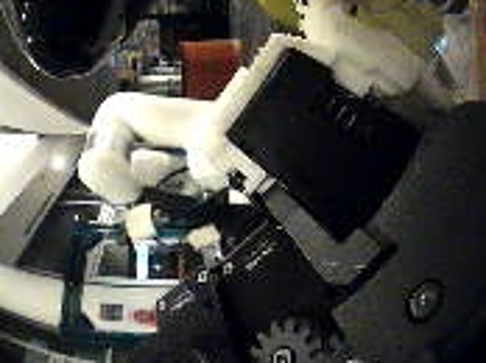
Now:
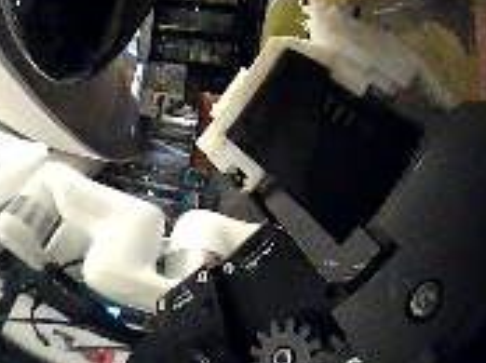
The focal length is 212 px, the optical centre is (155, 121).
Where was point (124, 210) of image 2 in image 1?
[203, 110]
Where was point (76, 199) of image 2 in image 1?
[158, 113]
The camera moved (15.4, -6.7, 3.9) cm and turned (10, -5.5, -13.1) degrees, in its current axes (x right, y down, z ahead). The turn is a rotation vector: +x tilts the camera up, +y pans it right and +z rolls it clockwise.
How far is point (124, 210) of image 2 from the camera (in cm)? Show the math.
Same point in image 1: (203, 110)
Lens distortion: too large to triangulate
Depth ≈ 29.5 cm
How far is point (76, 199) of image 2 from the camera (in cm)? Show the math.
Same point in image 1: (158, 113)
Lens distortion: too large to triangulate
Depth ≈ 29.9 cm
